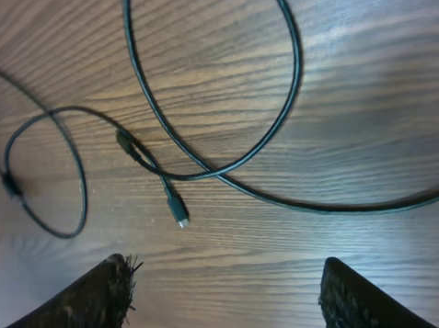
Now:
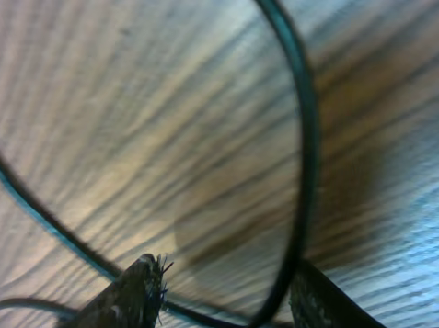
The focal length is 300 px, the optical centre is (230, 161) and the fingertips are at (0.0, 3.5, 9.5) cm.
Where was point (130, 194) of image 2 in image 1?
[195, 89]
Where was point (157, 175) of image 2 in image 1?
[214, 87]
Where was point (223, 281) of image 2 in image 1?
[216, 147]
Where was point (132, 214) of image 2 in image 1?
[191, 98]
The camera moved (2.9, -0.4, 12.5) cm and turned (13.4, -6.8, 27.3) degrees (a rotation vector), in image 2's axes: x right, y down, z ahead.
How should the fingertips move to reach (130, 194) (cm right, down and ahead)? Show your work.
Match in image 1: (195, 89)
Lens distortion: small
Without the rotation = (195, 89) rotated by (-13.4, 6.8, -27.3) degrees = (218, 173)
Shift in x = 218 - 130 = 88 px
Pixels from centre = 218 - 230 = -12 px
Depth = (focal length * move right - pixels from centre * move ahead) / shift = (300 * 2.9 - (-12) * 12.5) / 88 = (870 - (-150)) / 88 = 1020 / 88 = 11.6 cm
Right of the camera = (x - centre x) * depth / focal length = (130 - 230) * 11.6 / 300 = -3.9 cm
Down from the camera = (y - centre y) * depth / focal length = (194 - 161) * 11.6 / 300 = 1.3 cm
Offset = (right, down, depth) - fingertips = (-3.9, 1.3, 11.6) - (0.0, 3.5, 9.5) = (-3.9, -2.2, 2.1) cm
Between the fingers? no
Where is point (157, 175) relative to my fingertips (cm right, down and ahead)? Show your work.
Match in image 1: (214, 87)
Lens distortion: small
Without the rotation = (214, 87) rotated by (-13.4, 6.8, -27.3) degrees = (233, 163)
Shift in x = 233 - 157 = 76 px
Pixels from centre = 233 - 230 = 3 px
Depth = (focal length * move right - pixels from centre * move ahead) / shift = (300 * 2.9 - 3 * 12.5) / 76 = (870 - 37.5) / 76 = 832.5 / 76 = 11.0 cm
Right of the camera = (x - centre x) * depth / focal length = (157 - 230) * 11.0 / 300 = -2.7 cm
Down from the camera = (y - centre y) * depth / focal length = (175 - 161) * 11.0 / 300 = 0.5 cm
Offset = (right, down, depth) - fingertips = (-2.7, 0.5, 11.0) - (0.0, 3.5, 9.5) = (-2.7, -3.0, 1.5) cm
Between the fingers? no
